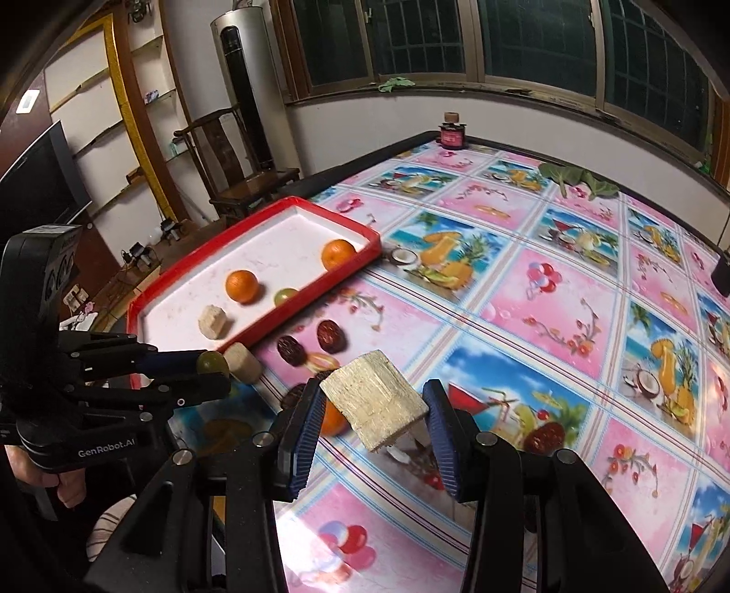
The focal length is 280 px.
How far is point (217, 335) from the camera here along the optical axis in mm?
248

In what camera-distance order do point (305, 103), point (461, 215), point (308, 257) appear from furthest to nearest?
point (305, 103) → point (461, 215) → point (308, 257)

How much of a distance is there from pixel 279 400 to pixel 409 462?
0.11 meters

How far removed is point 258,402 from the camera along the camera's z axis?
20.6 cm

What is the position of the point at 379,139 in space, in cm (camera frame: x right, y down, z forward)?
(4.4, -104.9, 146.0)

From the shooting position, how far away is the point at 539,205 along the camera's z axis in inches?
13.77

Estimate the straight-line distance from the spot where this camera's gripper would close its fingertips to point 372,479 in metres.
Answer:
0.08

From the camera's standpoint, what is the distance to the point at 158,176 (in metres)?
1.29

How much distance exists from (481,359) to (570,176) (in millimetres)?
465

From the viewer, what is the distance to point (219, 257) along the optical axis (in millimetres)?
356

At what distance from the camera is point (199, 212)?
1.72 metres

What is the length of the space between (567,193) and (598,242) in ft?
0.51

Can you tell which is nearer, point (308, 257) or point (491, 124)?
point (308, 257)

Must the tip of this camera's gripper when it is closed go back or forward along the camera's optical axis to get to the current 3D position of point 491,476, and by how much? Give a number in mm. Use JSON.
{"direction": "back", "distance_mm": 68}

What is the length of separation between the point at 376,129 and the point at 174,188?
1.40 m

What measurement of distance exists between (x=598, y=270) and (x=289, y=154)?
207.9 cm

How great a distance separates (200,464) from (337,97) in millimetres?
1945

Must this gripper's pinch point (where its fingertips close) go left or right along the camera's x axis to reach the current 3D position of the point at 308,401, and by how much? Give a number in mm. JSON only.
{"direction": "left", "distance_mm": 26}

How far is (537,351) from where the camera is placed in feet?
0.66

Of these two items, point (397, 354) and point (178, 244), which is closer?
point (397, 354)

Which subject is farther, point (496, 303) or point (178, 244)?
point (178, 244)

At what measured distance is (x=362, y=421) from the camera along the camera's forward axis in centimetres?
10.1

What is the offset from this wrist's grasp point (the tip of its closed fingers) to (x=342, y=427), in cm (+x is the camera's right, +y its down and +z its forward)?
(-2.1, 3.8, 4.4)

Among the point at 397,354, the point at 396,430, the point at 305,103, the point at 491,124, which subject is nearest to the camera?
the point at 396,430

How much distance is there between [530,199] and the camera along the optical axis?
363mm

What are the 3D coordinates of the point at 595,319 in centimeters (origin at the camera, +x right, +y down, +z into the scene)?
(21.5, 0.5, 20.9)

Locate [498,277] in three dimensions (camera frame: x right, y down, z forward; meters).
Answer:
(0.127, -0.037, 0.262)
